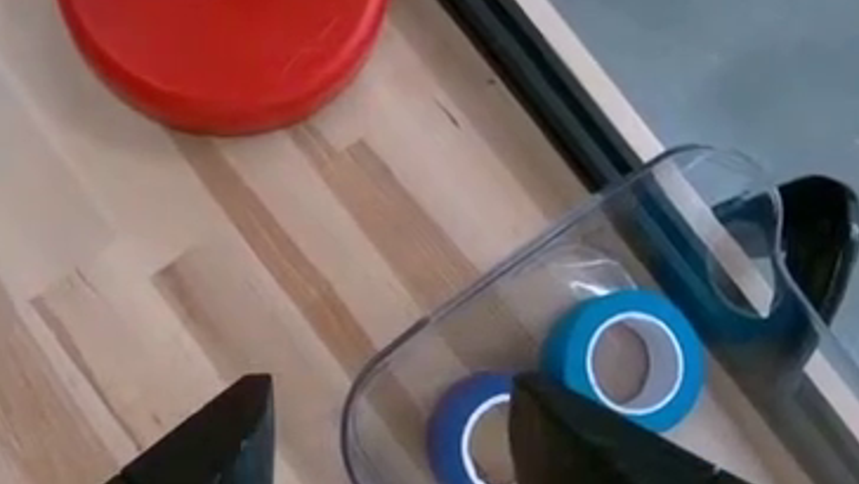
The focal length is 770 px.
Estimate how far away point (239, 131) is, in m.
0.34
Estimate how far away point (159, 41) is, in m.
0.32
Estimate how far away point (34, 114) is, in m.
0.34
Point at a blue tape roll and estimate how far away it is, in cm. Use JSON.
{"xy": [633, 308], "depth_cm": 32.0}
